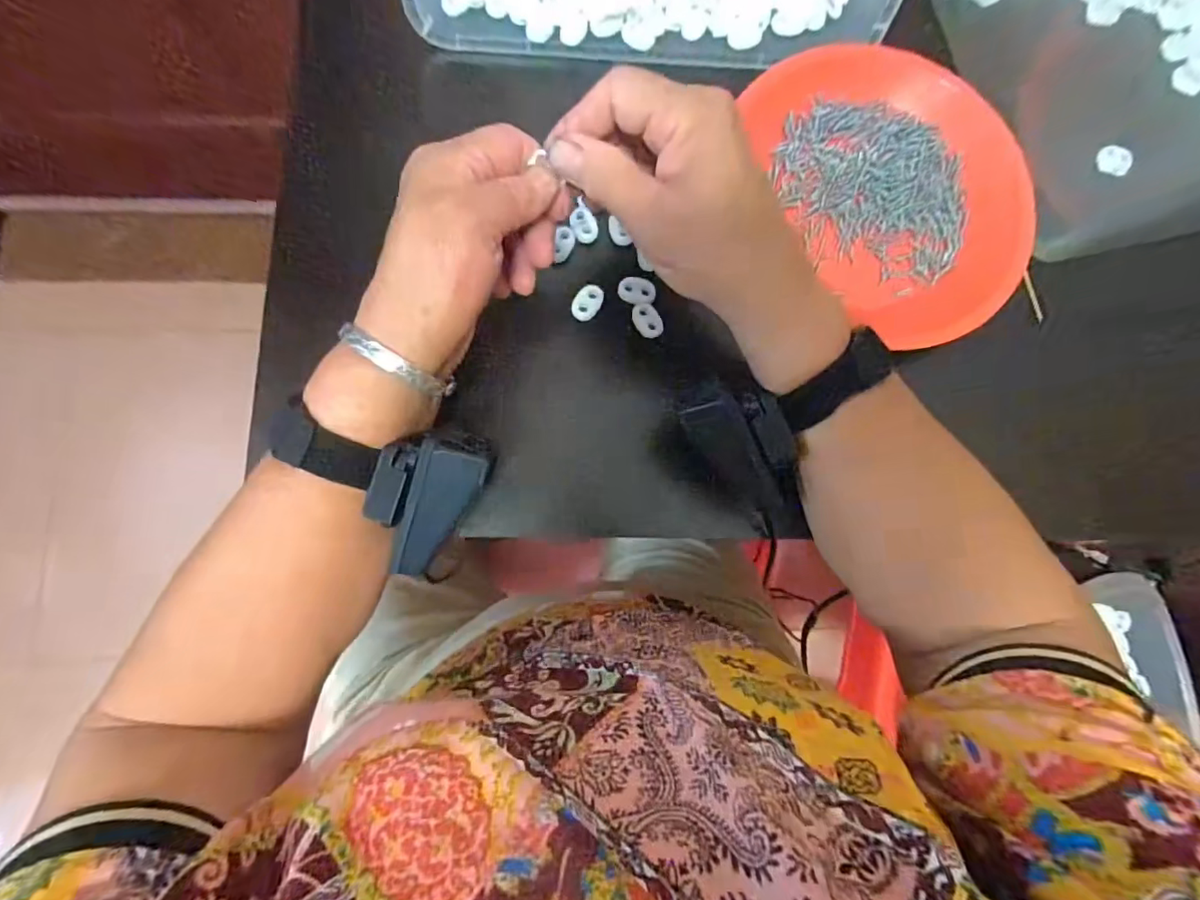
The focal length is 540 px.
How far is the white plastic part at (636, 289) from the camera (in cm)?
32.5
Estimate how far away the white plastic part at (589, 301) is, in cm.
32.1
